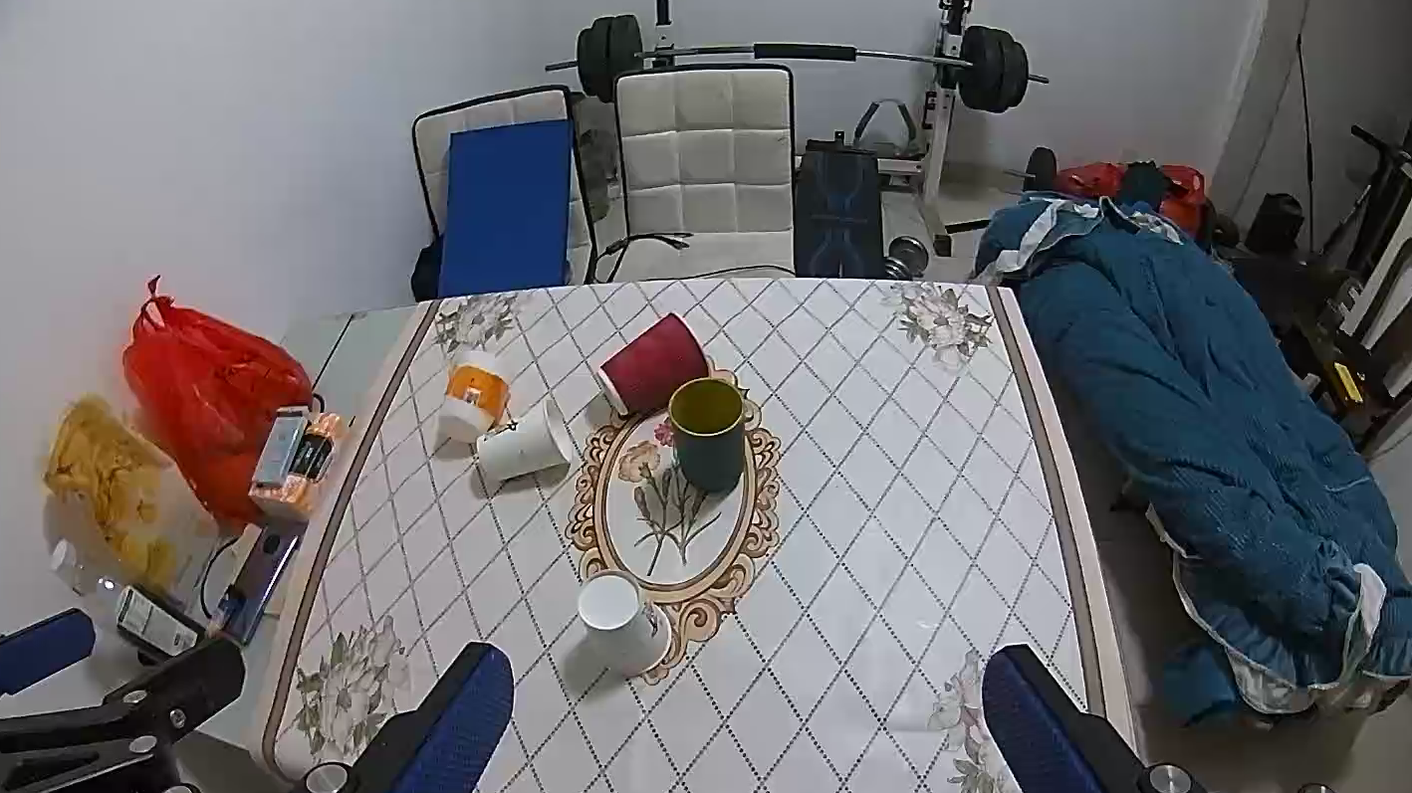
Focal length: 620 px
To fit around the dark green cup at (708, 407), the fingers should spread sixty-three millimetres.
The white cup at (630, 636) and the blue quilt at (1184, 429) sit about one thousand two hundred twenty-four millimetres from each other.
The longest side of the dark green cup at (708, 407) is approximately one hundred fifteen millimetres.
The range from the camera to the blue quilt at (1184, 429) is one thousand seventy-six millimetres.
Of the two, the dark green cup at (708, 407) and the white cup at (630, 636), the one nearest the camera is the white cup.
